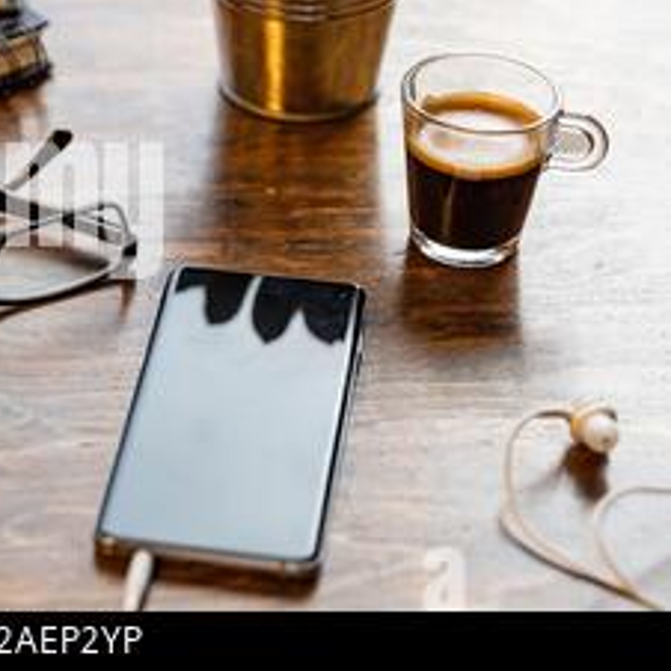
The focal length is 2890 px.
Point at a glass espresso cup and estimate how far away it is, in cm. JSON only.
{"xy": [485, 152], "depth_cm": 105.4}
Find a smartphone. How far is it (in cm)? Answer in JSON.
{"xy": [236, 423], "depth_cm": 99.7}
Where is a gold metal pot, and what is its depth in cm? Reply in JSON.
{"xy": [304, 22], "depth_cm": 111.0}
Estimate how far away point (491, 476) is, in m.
0.989
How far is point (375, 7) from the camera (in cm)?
111.4
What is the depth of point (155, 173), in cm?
113.1
